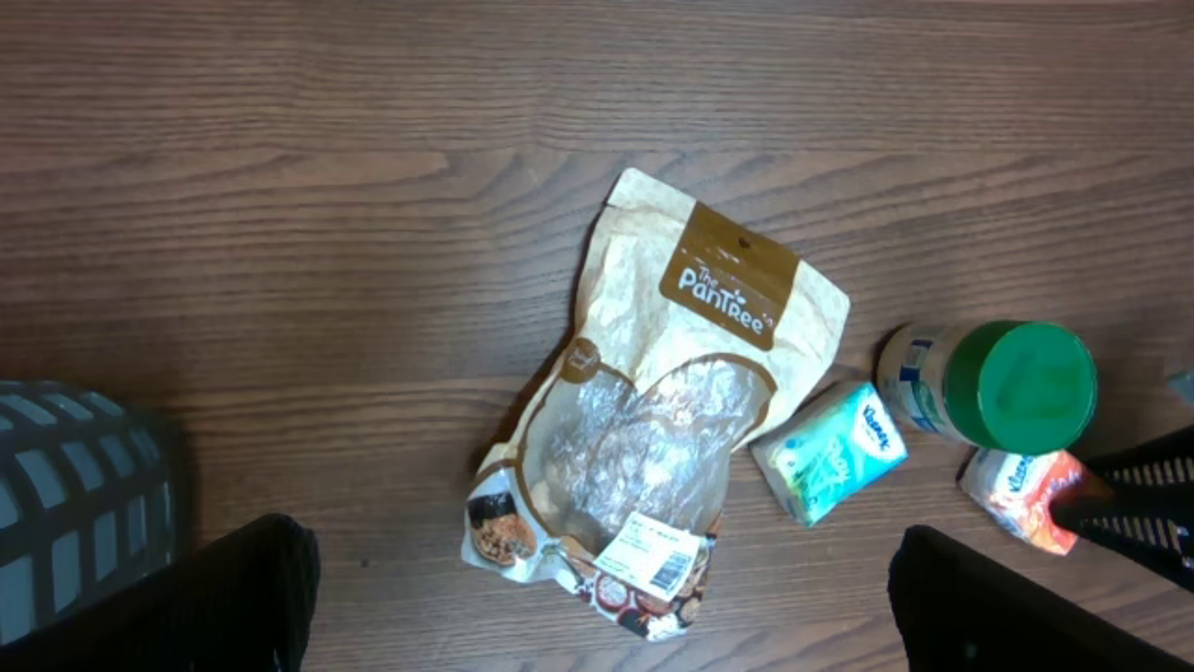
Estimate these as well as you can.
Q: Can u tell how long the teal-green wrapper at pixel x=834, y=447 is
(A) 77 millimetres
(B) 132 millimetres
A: A
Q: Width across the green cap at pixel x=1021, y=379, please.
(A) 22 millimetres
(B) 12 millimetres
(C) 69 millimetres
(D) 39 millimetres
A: C
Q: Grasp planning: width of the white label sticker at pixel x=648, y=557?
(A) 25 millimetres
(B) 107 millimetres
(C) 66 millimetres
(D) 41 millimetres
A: D
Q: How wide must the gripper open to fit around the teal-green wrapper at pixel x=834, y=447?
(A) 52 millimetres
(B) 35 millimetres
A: A
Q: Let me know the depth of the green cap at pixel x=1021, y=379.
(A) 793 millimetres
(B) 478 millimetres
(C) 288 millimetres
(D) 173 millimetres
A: C
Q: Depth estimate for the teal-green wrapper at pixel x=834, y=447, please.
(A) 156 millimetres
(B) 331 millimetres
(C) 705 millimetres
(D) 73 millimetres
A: B
